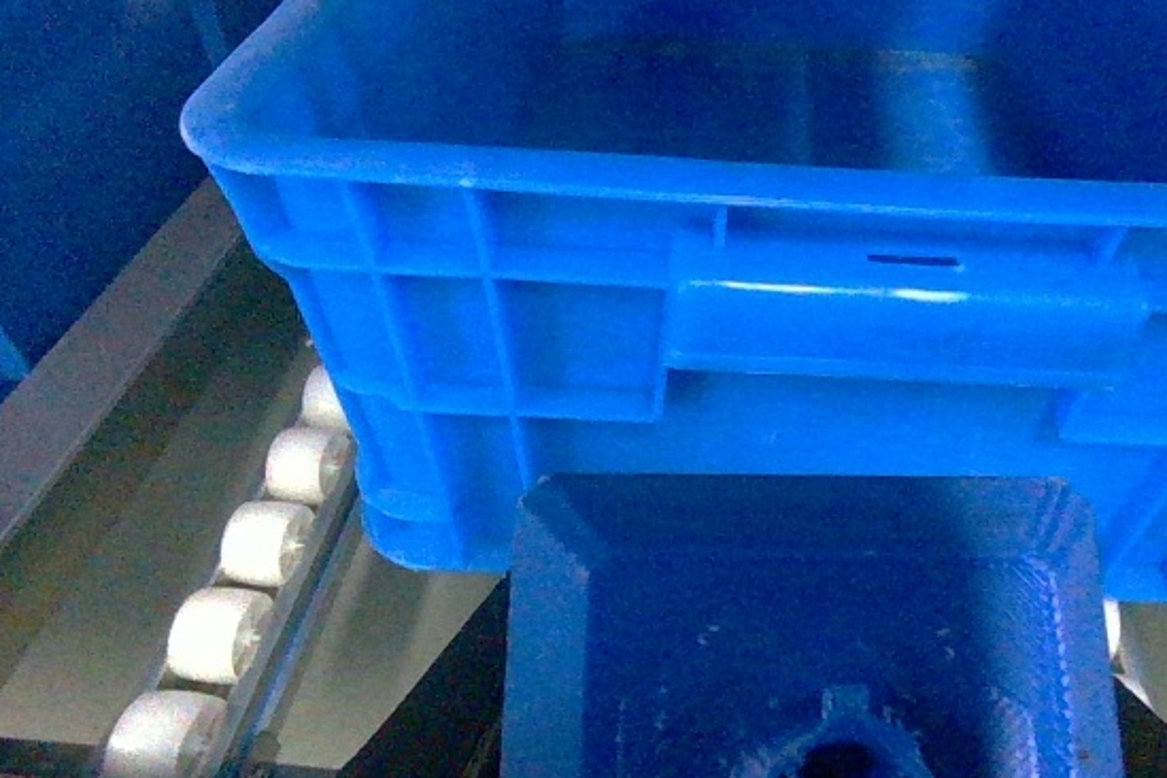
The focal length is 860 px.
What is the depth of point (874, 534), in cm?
6.4
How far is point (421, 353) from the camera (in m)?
0.22
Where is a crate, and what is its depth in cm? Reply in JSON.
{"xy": [749, 668], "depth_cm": 6.0}
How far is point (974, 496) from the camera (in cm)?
6.7
